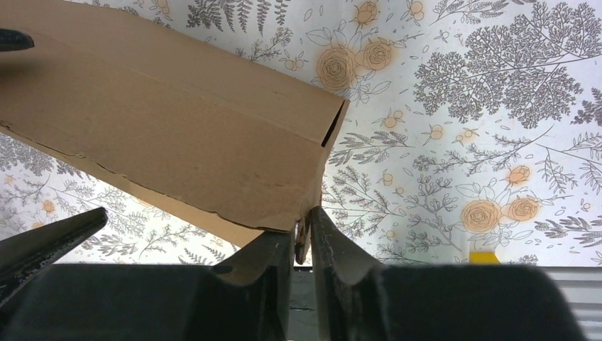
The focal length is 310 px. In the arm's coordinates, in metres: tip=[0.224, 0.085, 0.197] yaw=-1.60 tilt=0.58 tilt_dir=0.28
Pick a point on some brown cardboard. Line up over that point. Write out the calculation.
Brown cardboard: pixel (201, 131)
Where the gripper would land: (340, 134)
Offset right in the image ≈ -0.051 m
Offset up in the image ≈ 0.038 m
Image right, in the arm's axes = (cos(yaw), sin(yaw)) = (cos(-1.60), sin(-1.60)) = (-0.029, -1.000)
Image up, in the arm's axes = (-sin(yaw), cos(yaw)) = (1.000, -0.029)
Move = offset right · image right + offset up · image up = -0.051 · (-0.029, -1.000) + 0.038 · (1.000, -0.029) = (0.039, 0.050) m
Goal = tip + move = (0.224, 0.085) + (0.039, 0.050) = (0.263, 0.135) m
Distance to move = √(0.039² + 0.050²) = 0.063 m
Lined up already (within 0.02 m)? 0.063 ≥ 0.02, so no
